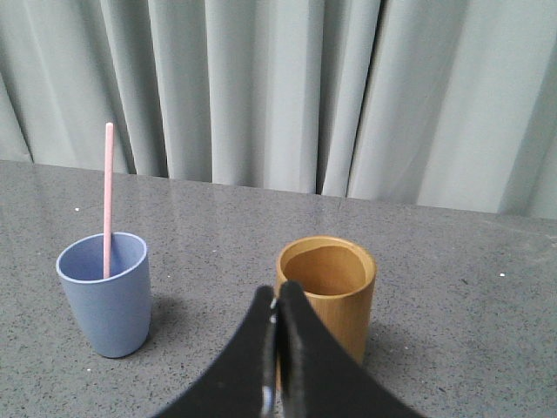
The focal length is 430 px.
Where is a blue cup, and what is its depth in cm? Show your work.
Position in the image: (110, 308)
Edges: (99, 233), (110, 357)
Size in pixels = √((110 − 99)² + (357 − 233)²) = 124 px
Physical size ≈ 11.9 cm
Depth = focal length × physical size / size in pixels = 430 × 11.9 / 124 = 41.3 cm
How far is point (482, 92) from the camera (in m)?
0.63
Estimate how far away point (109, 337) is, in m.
0.40
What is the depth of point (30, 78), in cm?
77.1
